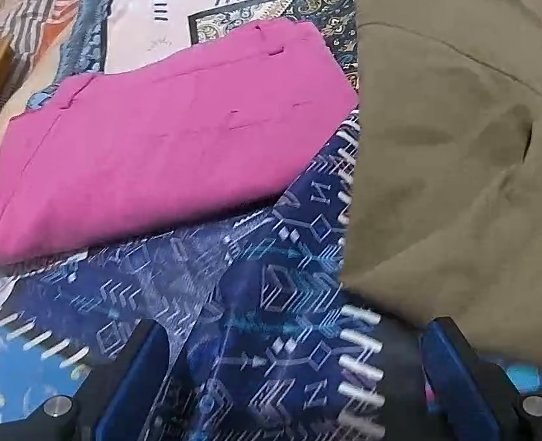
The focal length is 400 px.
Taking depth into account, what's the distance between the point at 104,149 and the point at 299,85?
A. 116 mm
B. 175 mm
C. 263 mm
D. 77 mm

A

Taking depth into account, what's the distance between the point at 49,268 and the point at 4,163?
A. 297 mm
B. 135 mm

B

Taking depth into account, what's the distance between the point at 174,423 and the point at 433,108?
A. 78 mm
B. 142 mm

B

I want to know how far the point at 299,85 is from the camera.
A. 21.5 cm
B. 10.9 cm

A

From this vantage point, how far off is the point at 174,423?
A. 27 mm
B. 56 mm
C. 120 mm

C

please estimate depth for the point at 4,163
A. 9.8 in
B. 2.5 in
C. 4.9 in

A

